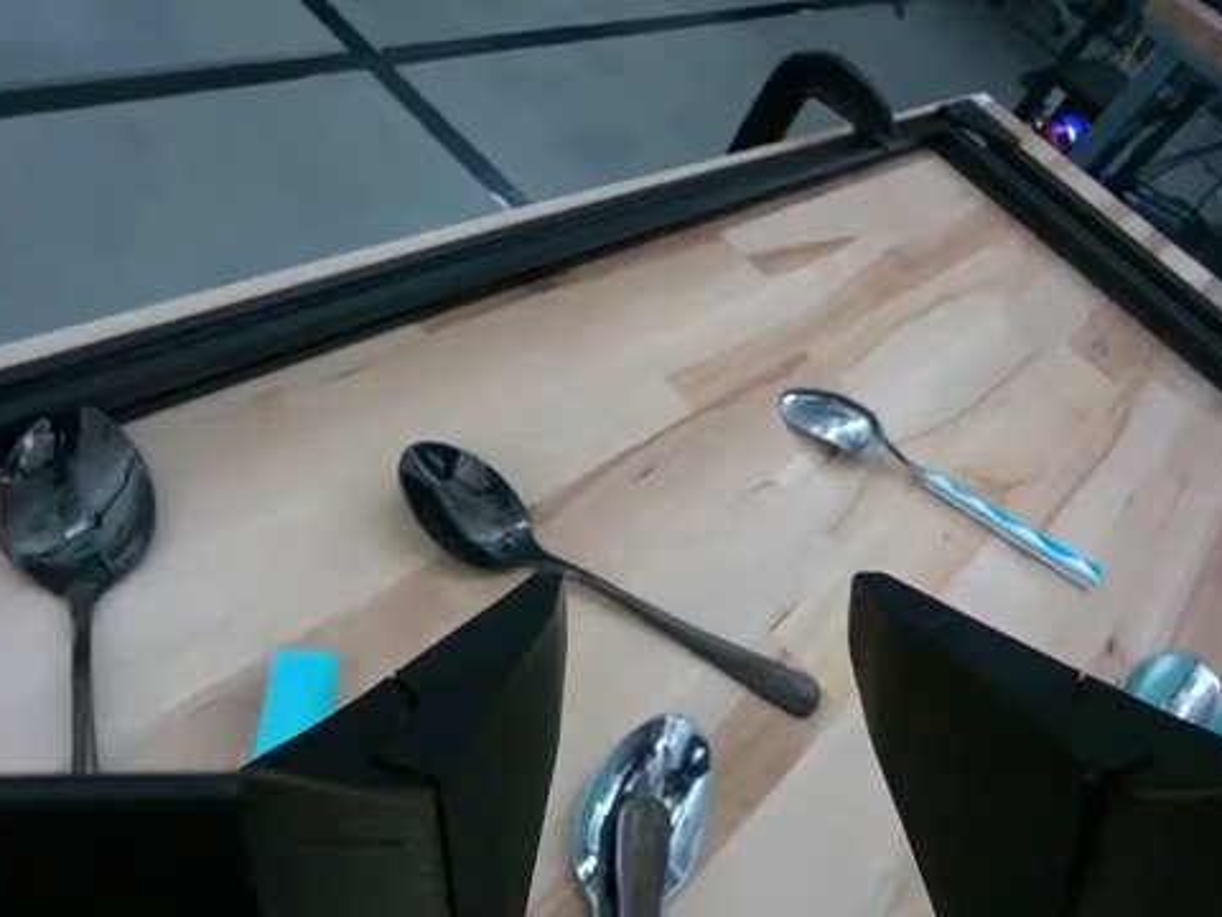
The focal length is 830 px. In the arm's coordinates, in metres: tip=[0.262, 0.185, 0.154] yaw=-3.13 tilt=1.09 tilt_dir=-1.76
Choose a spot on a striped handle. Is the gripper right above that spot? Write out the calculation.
Striped handle: at (1022, 536)
Going straight down, the gripper lands at: (457, 892)
Gap right in the picture ≈ 0.248 m
Gap up in the picture ≈ 0.176 m
Picture right, in the arm's axes = (cos(yaw), sin(yaw)) = (cos(-3.13), sin(-3.13)) = (-1.000, -0.012)
Picture up, in the arm's axes = (-sin(yaw), cos(yaw)) = (0.012, -1.000)
Move = gap right * picture right + gap up * picture up = 0.248 * (-1.000, -0.012) + 0.176 * (0.012, -1.000) = (-0.246, -0.179) m
New position = tip + move = (0.262, 0.185) + (-0.246, -0.179) = (0.016, 0.006) m
Distance to move = sqrt((-0.246)^2 + (-0.179)^2) = 0.304 m
Lined up (within 0.02 m)? 0.304 >= 0.02, so no
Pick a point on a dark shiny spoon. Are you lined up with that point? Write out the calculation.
Dark shiny spoon: at (72, 482)
Going straight down, the gripper lands at: (457, 892)
Gap right in the picture ≈ -0.127 m
Gap up in the picture ≈ 0.087 m
Picture right, in the arm's axes = (cos(yaw), sin(yaw)) = (cos(-3.13), sin(-3.13)) = (-1.000, -0.012)
Picture up, in the arm's axes = (-sin(yaw), cos(yaw)) = (0.012, -1.000)
Move = gap right * picture right + gap up * picture up = -0.127 * (-1.000, -0.012) + 0.087 * (0.012, -1.000) = (0.128, -0.085) m
New position = tip + move = (0.262, 0.185) + (0.128, -0.085) = (0.390, 0.100) m
Distance to move = sqrt(0.128^2 + (-0.085)^2) = 0.154 m
Lined up (within 0.02 m)? 0.154 >= 0.02, so no
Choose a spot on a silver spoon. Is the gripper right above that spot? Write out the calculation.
Silver spoon: at (818, 411)
Going straight down, the gripper lands at: (457, 892)
Gap right in the picture ≈ 0.142 m
Gap up in the picture ≈ 0.222 m
Picture right, in the arm's axes = (cos(yaw), sin(yaw)) = (cos(-3.13), sin(-3.13)) = (-1.000, -0.012)
Picture up, in the arm's axes = (-sin(yaw), cos(yaw)) = (0.012, -1.000)
Move = gap right * picture right + gap up * picture up = 0.142 * (-1.000, -0.012) + 0.222 * (0.012, -1.000) = (-0.139, -0.224) m
New position = tip + move = (0.262, 0.185) + (-0.139, -0.224) = (0.123, -0.039) m
Distance to move = sqrt((-0.139)^2 + (-0.224)^2) = 0.264 m
Lined up (within 0.02 m)? 0.264 >= 0.02, so no
